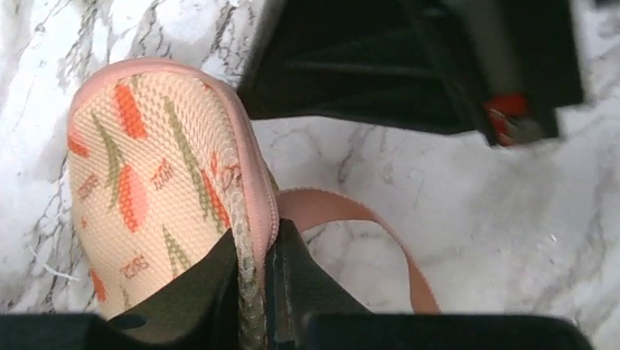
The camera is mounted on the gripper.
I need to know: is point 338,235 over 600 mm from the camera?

No

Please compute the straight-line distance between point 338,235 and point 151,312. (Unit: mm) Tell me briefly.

186 mm or so.

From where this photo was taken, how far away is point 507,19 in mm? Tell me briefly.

Roughly 82 mm.

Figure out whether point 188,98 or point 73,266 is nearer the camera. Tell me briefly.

Going with point 188,98.

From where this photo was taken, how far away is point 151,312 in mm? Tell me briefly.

That's 77 mm.

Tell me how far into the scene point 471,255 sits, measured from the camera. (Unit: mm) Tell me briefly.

I'd estimate 247 mm.

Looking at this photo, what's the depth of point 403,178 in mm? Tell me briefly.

The camera is 258 mm from point 403,178.

